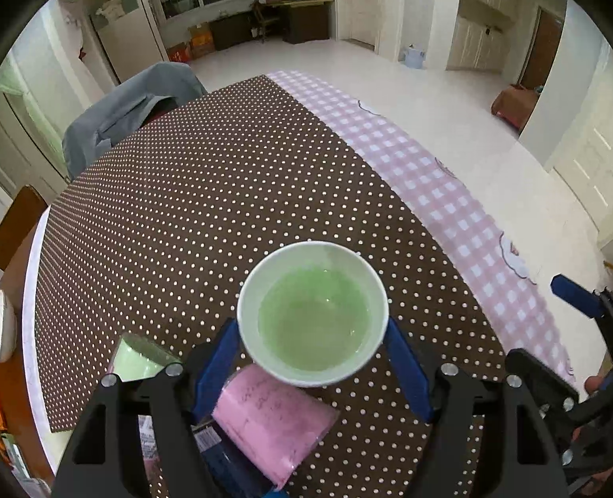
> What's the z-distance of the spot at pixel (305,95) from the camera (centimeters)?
36 cm
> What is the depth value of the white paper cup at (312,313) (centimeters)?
14 cm
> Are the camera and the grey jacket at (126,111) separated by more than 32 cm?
Yes
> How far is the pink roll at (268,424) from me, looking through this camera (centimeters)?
11 cm
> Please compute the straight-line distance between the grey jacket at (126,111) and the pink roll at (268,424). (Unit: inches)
31 in
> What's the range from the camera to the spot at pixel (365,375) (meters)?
0.17 m
